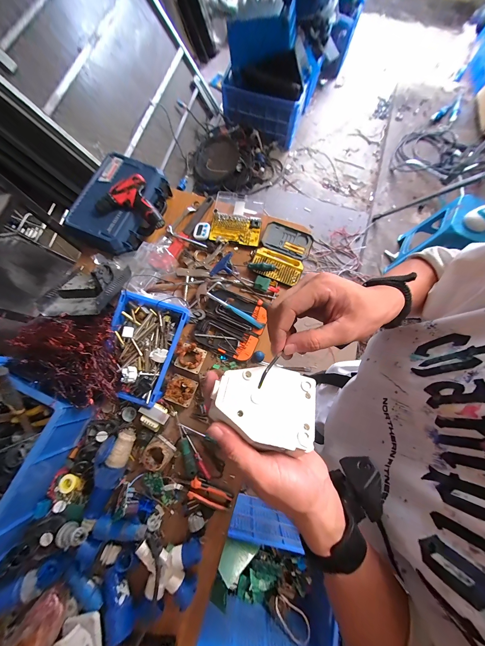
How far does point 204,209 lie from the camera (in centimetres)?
92.7

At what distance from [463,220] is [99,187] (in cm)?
178.0

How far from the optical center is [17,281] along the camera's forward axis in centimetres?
98.3

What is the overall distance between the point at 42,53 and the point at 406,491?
6.855ft

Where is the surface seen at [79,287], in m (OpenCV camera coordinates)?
(-0.508, -0.111, 0.718)

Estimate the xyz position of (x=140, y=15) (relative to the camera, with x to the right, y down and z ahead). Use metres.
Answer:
(-0.670, -2.025, 1.512)

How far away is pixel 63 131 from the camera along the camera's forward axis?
1.177m

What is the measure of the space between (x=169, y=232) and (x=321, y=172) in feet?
6.119

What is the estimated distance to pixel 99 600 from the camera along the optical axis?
58.6 centimetres

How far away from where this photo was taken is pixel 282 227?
902 mm

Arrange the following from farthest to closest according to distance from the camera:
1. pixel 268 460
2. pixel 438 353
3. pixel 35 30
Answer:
1. pixel 35 30
2. pixel 438 353
3. pixel 268 460

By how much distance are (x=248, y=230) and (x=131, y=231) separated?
421 mm

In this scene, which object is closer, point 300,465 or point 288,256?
point 300,465

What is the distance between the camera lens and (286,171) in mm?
2050

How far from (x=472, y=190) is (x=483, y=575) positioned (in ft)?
6.968

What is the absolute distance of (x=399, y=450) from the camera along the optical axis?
27.3 cm

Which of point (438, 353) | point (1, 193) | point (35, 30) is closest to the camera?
point (438, 353)

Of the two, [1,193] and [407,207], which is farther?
[407,207]

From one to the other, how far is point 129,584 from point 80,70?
89.62 inches

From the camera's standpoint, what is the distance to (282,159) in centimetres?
209.6

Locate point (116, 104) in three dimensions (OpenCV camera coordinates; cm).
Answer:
(-82.6, -143.2, 150.8)

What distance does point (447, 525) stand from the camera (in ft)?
0.644

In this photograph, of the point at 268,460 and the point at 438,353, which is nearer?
the point at 268,460
